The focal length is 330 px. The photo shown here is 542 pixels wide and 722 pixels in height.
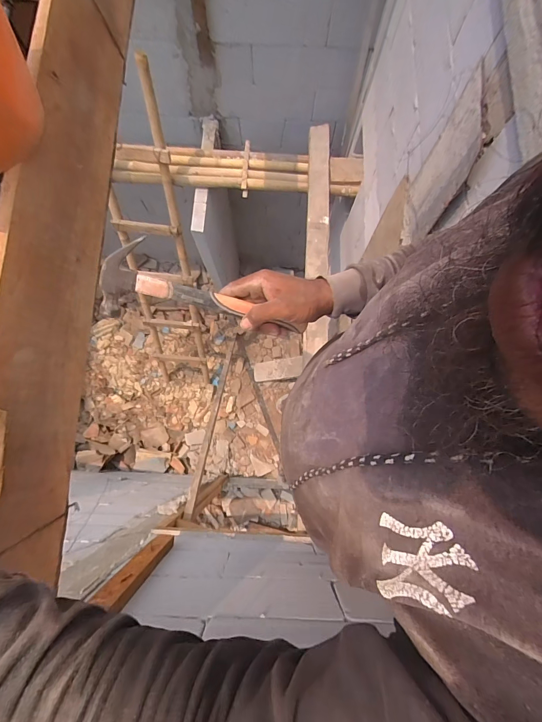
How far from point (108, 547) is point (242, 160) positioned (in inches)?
82.45

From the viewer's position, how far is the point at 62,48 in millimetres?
457

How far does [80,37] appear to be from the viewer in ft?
1.658

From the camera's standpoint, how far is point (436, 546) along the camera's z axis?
191mm

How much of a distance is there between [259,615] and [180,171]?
7.082 ft

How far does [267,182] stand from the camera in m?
2.004

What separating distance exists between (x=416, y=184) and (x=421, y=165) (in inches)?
2.30

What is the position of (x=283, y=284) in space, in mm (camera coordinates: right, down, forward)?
(16, -99, 432)

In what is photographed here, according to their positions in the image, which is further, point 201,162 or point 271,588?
point 201,162

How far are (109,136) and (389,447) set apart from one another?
68.2 centimetres

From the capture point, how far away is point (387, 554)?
0.736 ft

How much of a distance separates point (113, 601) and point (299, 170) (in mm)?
2247

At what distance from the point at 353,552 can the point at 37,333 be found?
0.439m

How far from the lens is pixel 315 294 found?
1.433 feet

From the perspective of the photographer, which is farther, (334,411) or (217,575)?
(217,575)

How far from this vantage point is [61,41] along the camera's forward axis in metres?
0.457

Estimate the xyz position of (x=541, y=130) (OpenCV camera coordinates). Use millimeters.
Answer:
(445, -379, 544)

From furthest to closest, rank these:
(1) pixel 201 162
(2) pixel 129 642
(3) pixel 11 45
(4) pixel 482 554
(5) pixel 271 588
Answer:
(1) pixel 201 162 > (5) pixel 271 588 > (3) pixel 11 45 > (2) pixel 129 642 > (4) pixel 482 554

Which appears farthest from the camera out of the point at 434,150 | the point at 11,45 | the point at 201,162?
the point at 201,162

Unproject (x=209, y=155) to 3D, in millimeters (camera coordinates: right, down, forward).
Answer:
(-373, -1249, 2016)

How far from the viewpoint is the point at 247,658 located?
0.866 feet

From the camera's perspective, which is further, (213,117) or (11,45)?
(213,117)

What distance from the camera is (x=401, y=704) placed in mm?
174
